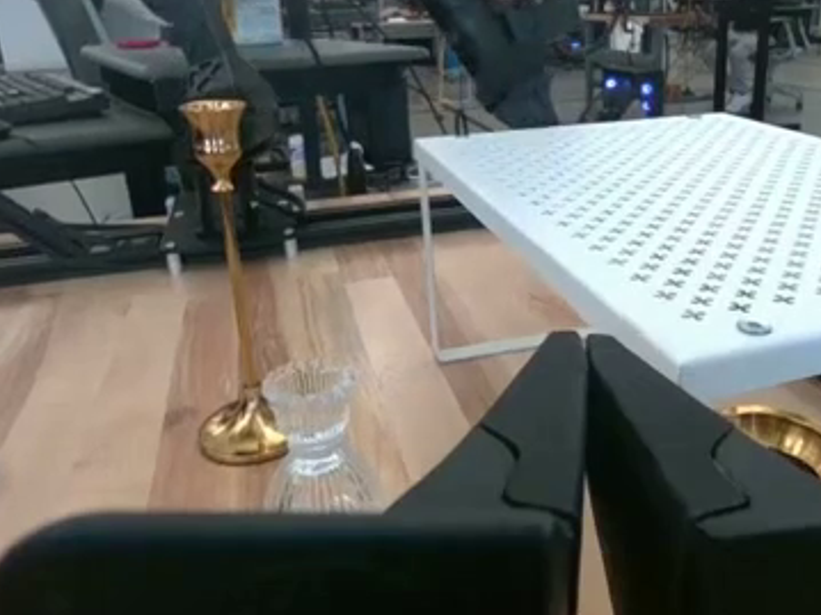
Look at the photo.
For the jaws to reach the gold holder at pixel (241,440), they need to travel 16 cm to the left, 19 cm down and 25 cm forward.
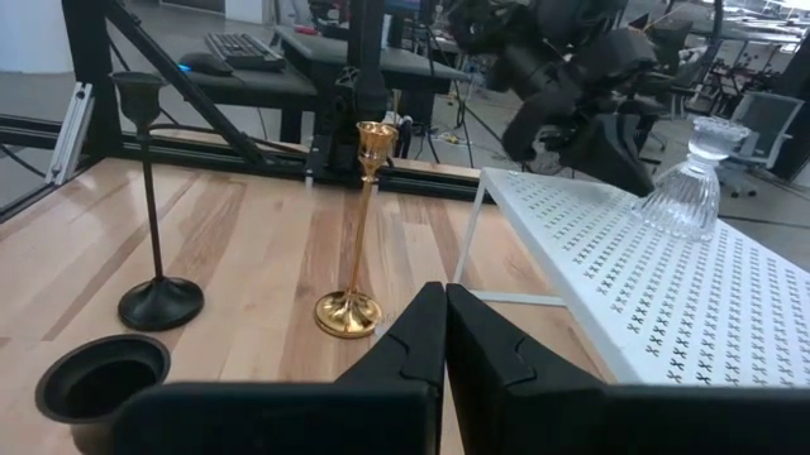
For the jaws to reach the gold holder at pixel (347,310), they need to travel 7 cm to the left, 16 cm down and 25 cm forward.
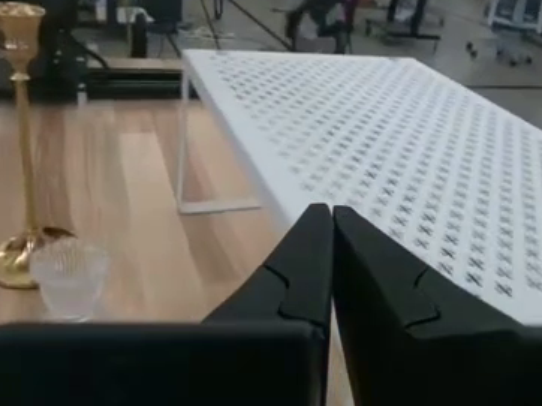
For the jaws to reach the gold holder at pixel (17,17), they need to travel 17 cm to the left, 2 cm up and 20 cm forward.
